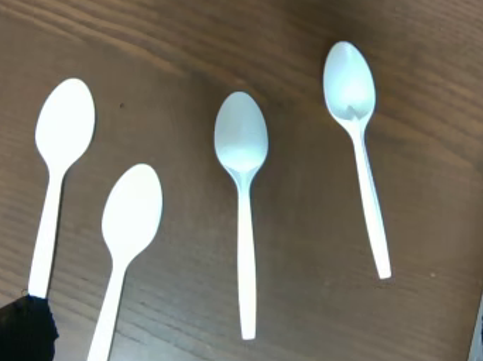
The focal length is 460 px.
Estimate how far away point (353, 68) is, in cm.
33.0
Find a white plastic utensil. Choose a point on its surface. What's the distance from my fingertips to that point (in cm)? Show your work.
Where the fingertips would meet: pixel (258, 322), depth ≈ 9.5 cm
White plastic utensil: pixel (242, 140), depth ≈ 31.9 cm
Forward = object depth − fingertip depth = 31.9 − 9.5 = 22.4 cm
Right of the fingertips ≈ -1.4 cm
Down from the fingertips ≈ -4.8 cm
Straight-line distance = √(forward² + right² + down²) = √(22.4² + (-1.4)² + (-4.8)²) = 23.0 cm
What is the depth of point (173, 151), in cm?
31.9
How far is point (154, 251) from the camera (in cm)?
30.6
